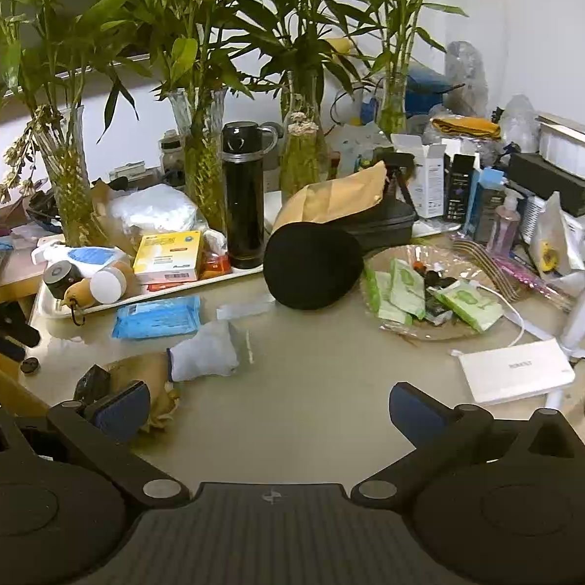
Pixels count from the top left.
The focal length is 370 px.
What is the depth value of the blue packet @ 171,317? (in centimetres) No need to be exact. Around 50 centimetres.
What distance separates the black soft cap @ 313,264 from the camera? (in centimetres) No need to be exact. Close to 49 centimetres.
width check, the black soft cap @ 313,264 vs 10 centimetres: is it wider yes
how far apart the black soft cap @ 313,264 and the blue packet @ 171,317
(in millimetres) Approximately 209 millimetres.
